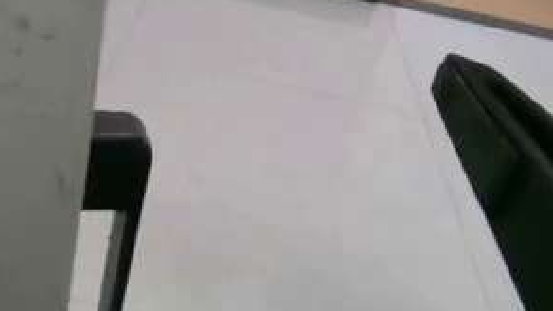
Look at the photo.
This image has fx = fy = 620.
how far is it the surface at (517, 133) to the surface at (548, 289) about 1.0 in
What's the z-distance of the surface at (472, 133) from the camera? about 4.9 in
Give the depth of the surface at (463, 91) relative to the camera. about 5.0 in
